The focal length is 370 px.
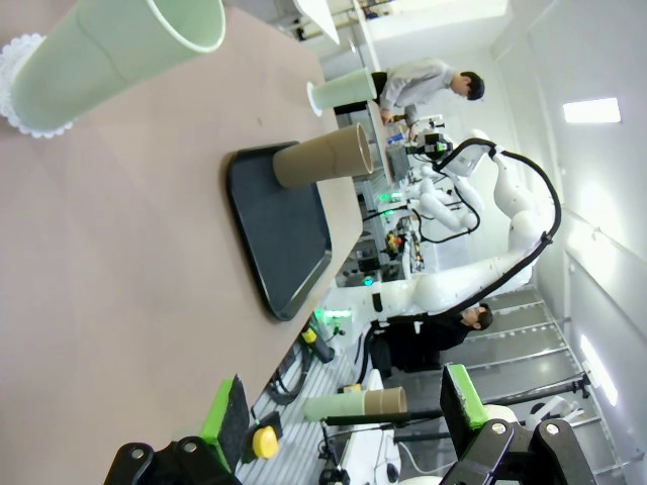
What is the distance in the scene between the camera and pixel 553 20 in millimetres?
2334

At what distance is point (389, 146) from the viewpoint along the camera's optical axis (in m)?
2.423

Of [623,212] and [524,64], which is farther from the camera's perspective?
[524,64]

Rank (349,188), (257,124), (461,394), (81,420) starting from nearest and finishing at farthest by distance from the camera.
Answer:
(461,394), (81,420), (257,124), (349,188)

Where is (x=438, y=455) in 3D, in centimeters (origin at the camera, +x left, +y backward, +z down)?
(-101.5, -280.7, 182.8)

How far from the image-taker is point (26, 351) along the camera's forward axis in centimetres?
18.7

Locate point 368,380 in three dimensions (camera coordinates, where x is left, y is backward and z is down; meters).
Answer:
(-0.168, -1.311, 0.491)

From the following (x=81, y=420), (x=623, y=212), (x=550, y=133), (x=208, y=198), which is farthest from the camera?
(x=550, y=133)

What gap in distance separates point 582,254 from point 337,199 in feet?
10.201

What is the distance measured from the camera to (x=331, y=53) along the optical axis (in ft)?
12.486

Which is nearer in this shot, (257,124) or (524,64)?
(257,124)

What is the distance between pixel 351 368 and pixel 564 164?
3.150 meters

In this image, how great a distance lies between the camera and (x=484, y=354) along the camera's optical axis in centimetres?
393.2

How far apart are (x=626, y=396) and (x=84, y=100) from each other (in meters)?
3.505

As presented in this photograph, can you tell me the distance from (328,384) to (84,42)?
1.043 m

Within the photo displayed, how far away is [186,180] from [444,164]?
3.052 ft

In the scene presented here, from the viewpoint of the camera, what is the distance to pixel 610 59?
5.713ft

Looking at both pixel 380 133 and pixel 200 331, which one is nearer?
pixel 200 331

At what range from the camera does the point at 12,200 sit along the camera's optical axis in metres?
0.194

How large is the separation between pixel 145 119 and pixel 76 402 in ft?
0.923

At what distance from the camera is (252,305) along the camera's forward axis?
486 millimetres

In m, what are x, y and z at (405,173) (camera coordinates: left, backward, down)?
(-0.599, -2.604, -0.547)

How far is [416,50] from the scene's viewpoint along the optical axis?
405.6cm
